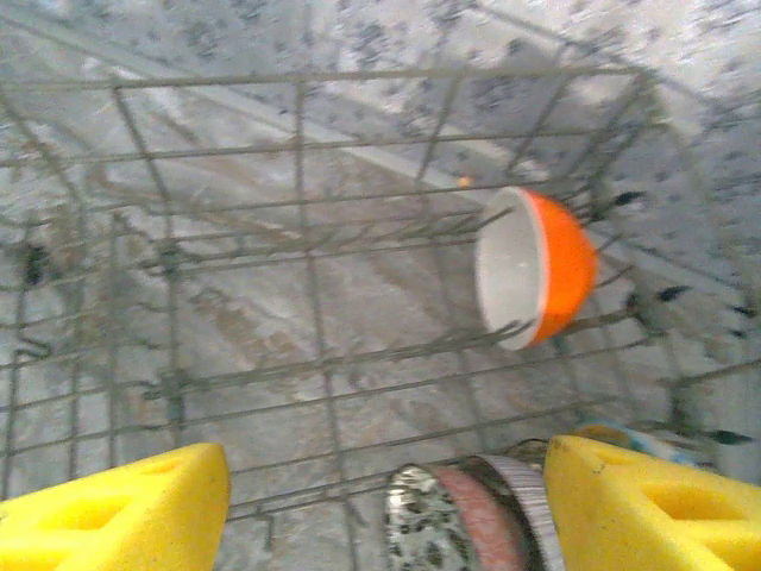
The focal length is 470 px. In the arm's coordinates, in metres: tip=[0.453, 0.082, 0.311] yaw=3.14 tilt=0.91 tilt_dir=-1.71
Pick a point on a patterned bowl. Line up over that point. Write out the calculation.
Patterned bowl: at (471, 520)
Where the gripper would land: (323, 500)
Gap right in the image ≈ 0.074 m
Gap up in the image ≈ -0.014 m
Image right, in the arm's axes = (cos(yaw), sin(yaw)) = (cos(3.14), sin(3.14)) = (-1.000, 0.002)
Image up, in the arm's axes = (-sin(yaw), cos(yaw)) = (-0.002, -1.000)
Move = gap right × image right + gap up × image up = 0.074 × (-1.000, 0.002) + (-0.014) × (-0.002, -1.000) = (-0.074, 0.014) m
Goal = tip + move = (0.453, 0.082) + (-0.074, 0.014) = (0.379, 0.096) m
Length of the move = √((-0.074)² + 0.014²) = 0.075 m
Lined up before moving (within 0.02 m)? 0.075 ≥ 0.02, so no
